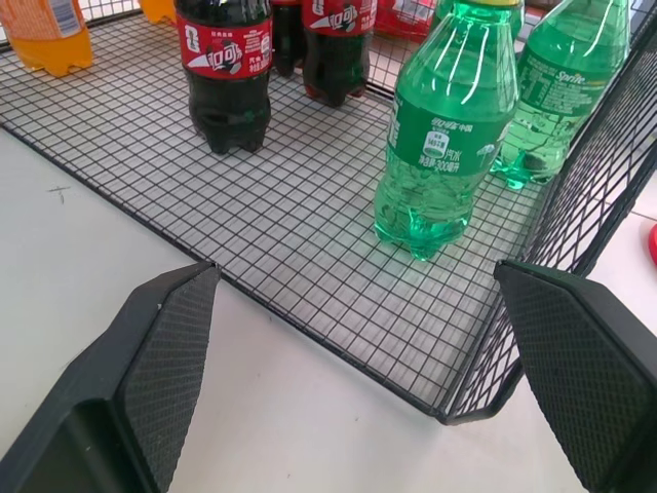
What's the additional depth of the surface at (518, 198) compared with the surface at (548, 44)?
(A) 10.4 centimeters
(B) 17.2 centimeters
(C) 6.3 centimeters
Answer: C
Compute the depth of the surface at (420, 354) in camera coordinates.
(A) 13.7 centimeters
(B) 8.5 centimeters
(C) 22.2 centimeters
Answer: C
Guess how far the surface at (254, 369) is from the lens.
(A) 40.7 centimeters
(B) 29.0 centimeters
(C) 20.6 centimeters
Answer: C
In this picture, how far from the camera is the surface at (643, 421)?
(A) 41.7 centimeters
(B) 11.4 centimeters
(C) 6.0 centimeters
(D) 21.8 centimeters
Answer: C
Find the depth of the surface at (163, 140).
(A) 50.2 centimeters
(B) 77.1 centimeters
(C) 32.6 centimeters
(D) 21.2 centimeters
Answer: C
Looking at this photo, what's the depth of the surface at (428, 308)?
(A) 15.5 centimeters
(B) 24.4 centimeters
Answer: B
